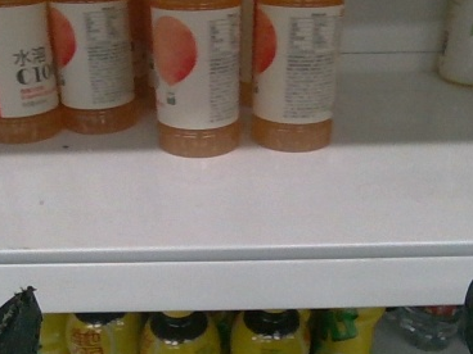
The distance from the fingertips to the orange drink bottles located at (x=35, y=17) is 0.34 meters.
